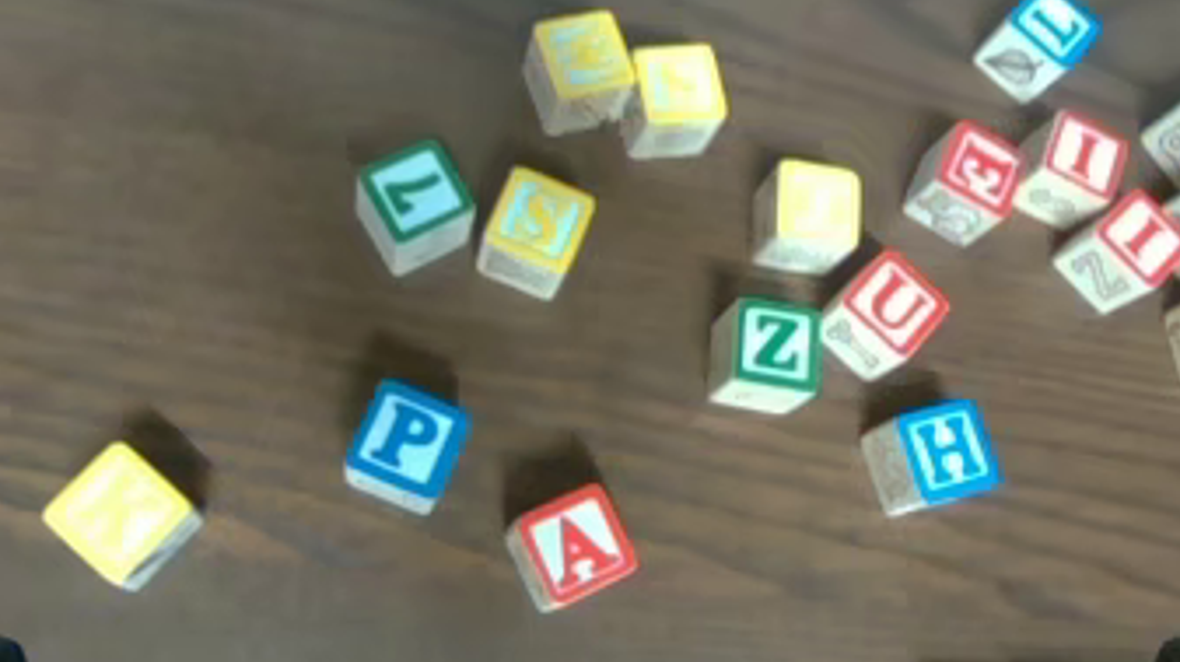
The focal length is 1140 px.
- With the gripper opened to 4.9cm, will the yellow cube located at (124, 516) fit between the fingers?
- yes
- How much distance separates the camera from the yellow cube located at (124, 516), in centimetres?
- 33cm
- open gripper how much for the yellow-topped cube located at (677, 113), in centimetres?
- 3cm
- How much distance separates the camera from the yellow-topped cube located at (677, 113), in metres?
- 0.40m
